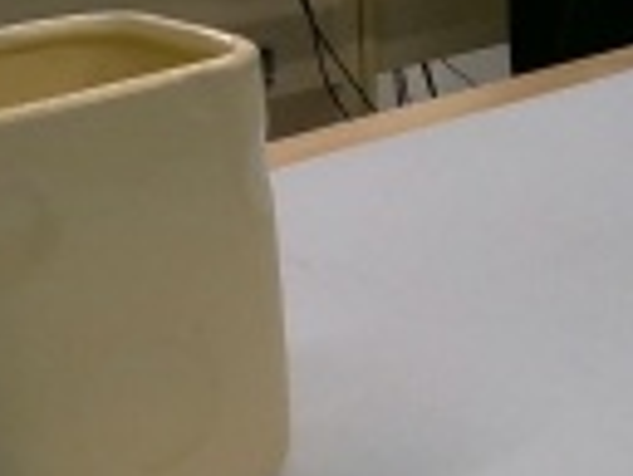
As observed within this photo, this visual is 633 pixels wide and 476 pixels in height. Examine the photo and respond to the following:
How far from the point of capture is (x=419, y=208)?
44.2 centimetres

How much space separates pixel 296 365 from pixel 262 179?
10.7 centimetres

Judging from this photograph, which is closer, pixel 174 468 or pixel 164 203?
pixel 164 203

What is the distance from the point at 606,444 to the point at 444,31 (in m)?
1.74

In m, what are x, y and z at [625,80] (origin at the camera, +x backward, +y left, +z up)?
(-0.605, -0.170, 0.086)

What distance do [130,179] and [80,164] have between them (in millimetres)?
11

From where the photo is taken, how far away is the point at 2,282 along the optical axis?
198 mm

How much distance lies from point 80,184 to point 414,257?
0.21 metres

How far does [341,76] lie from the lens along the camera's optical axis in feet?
6.05

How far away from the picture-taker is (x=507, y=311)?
13.79 inches

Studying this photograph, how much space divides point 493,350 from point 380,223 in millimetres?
115

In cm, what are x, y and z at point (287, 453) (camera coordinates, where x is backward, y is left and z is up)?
(-25.7, 0.8, -5.3)

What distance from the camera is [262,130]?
227 mm

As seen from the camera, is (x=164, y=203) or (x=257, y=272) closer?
(x=164, y=203)

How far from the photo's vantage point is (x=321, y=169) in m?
0.50

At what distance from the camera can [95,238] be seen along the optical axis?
206mm

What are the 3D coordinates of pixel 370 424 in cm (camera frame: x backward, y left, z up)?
(-29.0, -1.4, -5.2)

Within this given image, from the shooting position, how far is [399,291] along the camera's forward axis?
369 mm

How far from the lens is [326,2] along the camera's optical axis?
1.78 metres
